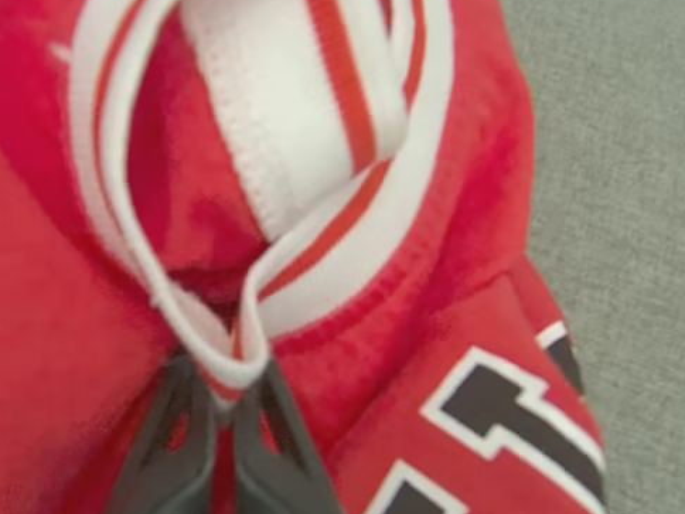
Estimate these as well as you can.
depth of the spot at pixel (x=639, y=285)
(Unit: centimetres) 13.8 centimetres
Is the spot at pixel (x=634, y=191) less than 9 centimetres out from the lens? nope
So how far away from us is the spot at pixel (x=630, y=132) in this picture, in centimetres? 15.4 centimetres
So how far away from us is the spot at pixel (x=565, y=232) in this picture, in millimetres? 141 millimetres
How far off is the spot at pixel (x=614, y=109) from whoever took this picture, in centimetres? 15.6 centimetres
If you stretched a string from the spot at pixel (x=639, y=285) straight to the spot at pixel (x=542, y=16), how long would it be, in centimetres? 6.5 centimetres
